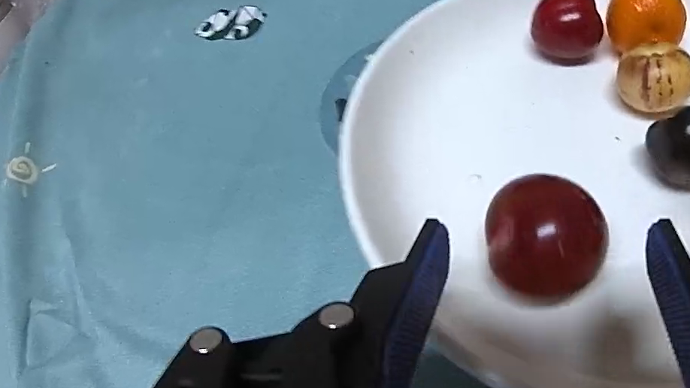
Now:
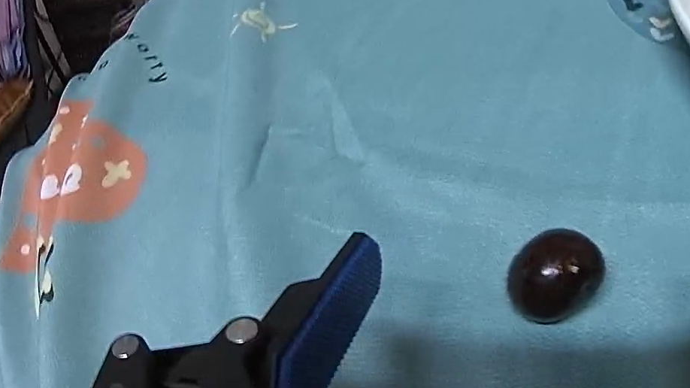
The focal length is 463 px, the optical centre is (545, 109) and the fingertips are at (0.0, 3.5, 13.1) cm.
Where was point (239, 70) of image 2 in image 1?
[8, 236]
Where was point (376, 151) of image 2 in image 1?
[103, 328]
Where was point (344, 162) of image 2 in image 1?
[84, 341]
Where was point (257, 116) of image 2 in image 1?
[19, 292]
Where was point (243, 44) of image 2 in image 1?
[8, 203]
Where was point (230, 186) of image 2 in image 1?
[12, 369]
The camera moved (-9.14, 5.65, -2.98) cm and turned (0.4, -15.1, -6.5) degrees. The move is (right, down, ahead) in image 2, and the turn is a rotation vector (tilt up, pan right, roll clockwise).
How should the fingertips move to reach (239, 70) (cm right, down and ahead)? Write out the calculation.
Match in image 1: (8, 236)
Lens distortion: too large to triangulate
Estimated depth ≈ 20.3 cm
Right of the camera ≈ -16.0 cm
Down from the camera ≈ -2.1 cm
Offset = (right, down, depth) - fingertips = (-16.0, -2.1, 20.3) - (0.0, 3.5, 13.1) = (-16.0, -5.6, 7.2) cm
Would closing now pinch that exact spot? no
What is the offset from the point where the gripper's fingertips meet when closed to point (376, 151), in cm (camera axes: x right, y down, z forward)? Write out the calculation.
Match in image 1: (103, 328)
Lens distortion: too large to triangulate
Estimated depth ≈ 18.3 cm
Right of the camera ≈ -7.0 cm
Down from the camera ≈ 1.7 cm
Offset = (right, down, depth) - fingertips = (-7.0, 1.7, 18.3) - (0.0, 3.5, 13.1) = (-7.0, -1.8, 5.2) cm
Would closing now pinch that exact spot? no
